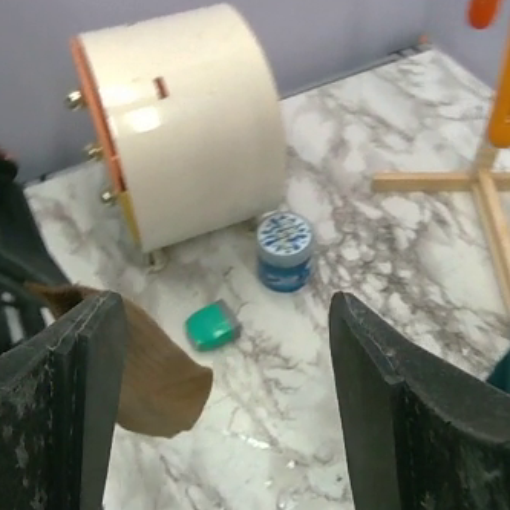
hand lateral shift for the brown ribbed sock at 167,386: 3.2 centimetres left
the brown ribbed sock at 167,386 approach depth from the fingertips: 4.5 centimetres
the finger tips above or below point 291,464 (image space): above
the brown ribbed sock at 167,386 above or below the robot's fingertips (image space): below
